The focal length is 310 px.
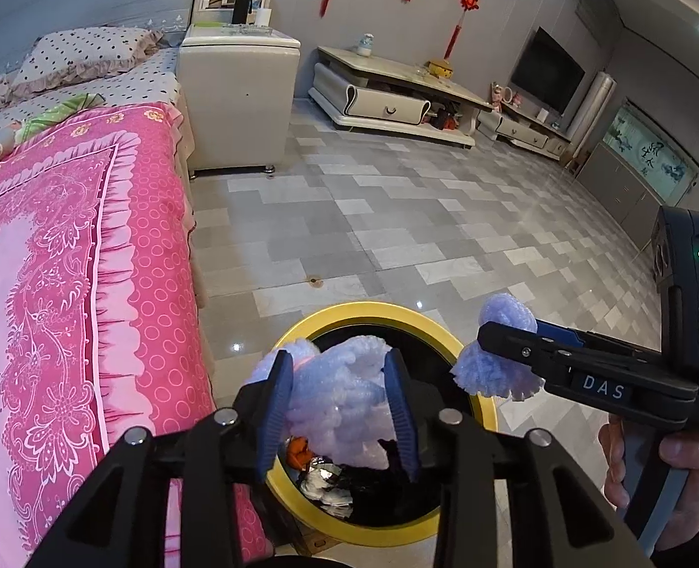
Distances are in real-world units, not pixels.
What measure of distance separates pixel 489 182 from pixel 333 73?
1318 millimetres

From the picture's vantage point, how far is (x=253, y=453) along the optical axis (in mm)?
70

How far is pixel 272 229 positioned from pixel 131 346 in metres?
0.89

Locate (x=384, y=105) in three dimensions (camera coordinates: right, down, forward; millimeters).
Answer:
(229, -1130, 1723)

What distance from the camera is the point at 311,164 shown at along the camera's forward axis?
142.4cm

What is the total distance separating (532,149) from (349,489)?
13.260 ft

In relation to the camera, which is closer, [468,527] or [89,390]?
[468,527]

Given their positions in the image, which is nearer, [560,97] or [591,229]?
[591,229]

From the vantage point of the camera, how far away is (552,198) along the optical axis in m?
2.32

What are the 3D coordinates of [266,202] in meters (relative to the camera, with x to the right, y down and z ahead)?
(-0.324, -0.318, 1.151)

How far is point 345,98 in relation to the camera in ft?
5.38

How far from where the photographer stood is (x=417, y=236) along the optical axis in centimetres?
127.3

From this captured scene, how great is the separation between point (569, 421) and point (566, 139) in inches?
164.42

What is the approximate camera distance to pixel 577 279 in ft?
4.98

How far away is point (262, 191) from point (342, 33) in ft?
5.34

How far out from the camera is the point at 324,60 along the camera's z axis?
181.8 cm

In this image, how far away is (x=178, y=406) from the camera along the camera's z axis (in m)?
0.21

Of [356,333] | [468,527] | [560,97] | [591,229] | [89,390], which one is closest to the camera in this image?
[468,527]

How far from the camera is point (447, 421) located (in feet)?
0.26

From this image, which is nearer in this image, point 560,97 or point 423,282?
point 423,282

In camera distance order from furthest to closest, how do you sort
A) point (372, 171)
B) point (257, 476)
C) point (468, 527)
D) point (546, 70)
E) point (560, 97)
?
point (560, 97), point (546, 70), point (372, 171), point (257, 476), point (468, 527)

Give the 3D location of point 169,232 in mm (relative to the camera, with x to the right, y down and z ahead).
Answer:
(-214, -61, 320)

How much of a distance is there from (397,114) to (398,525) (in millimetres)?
2102
